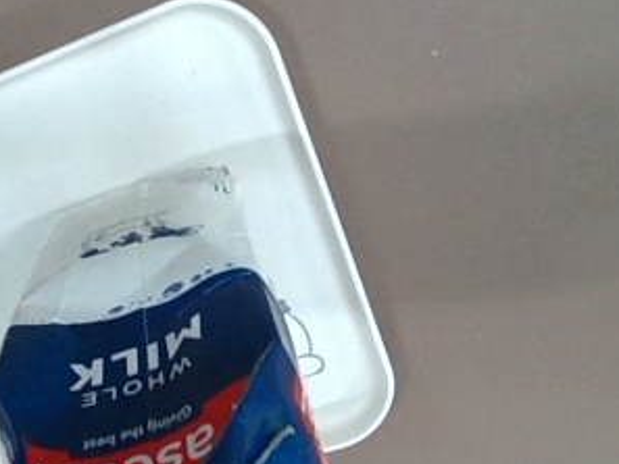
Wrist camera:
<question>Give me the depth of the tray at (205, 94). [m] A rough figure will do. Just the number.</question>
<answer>0.34</answer>
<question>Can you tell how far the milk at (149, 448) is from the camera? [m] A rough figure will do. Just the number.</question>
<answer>0.14</answer>
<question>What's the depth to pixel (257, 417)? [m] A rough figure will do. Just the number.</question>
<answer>0.15</answer>
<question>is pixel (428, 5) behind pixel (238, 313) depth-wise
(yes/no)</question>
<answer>yes</answer>
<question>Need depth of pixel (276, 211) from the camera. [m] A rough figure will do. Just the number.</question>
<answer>0.36</answer>
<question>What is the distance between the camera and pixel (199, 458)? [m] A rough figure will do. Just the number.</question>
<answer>0.14</answer>
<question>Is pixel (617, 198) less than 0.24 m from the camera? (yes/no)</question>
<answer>no</answer>
